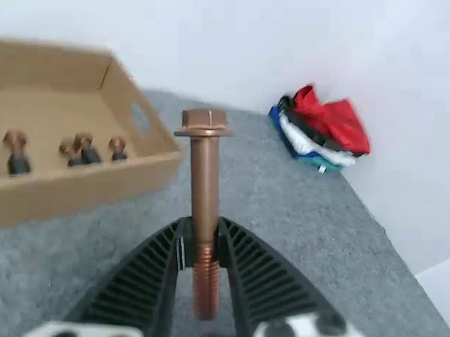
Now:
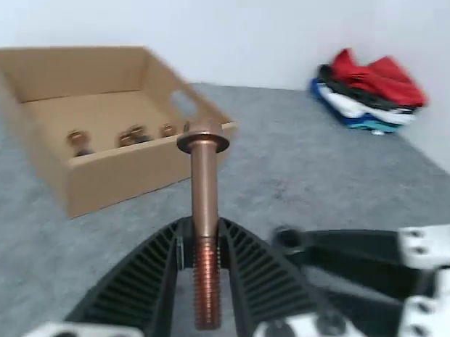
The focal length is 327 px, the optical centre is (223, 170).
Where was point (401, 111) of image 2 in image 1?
[345, 154]
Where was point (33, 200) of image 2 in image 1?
out of view
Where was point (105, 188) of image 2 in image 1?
[35, 205]
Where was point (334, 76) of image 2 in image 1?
[295, 110]
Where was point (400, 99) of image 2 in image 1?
[347, 143]
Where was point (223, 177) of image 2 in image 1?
[164, 200]
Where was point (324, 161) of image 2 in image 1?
[266, 193]
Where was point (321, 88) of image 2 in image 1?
[281, 119]
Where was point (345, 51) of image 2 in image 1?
[311, 87]
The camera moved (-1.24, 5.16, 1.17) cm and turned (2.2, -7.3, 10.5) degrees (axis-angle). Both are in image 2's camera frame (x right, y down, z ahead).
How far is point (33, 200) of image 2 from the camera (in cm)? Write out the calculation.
In image 1: out of view, so can't triangulate
Estimated depth ~ 29.1 cm
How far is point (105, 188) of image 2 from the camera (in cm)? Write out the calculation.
In image 1: (35, 205)
Lens distortion: small
With the camera's turn undone = (35, 205) rotated by (-2.2, 7.3, -10.5) degrees = (96, 244)
Parallax in y = 244 - 188 = 56 px
Pixels from centre = 244 - 170 = 74 px
Depth = (focal length * move down - pixels from centre * move ahead) / parallax = (327 * 5.16 - 74 * 1.17) / 56 = (1687.32 - 86.58) / 56 = 1600.74 / 56 = 28.6 cm
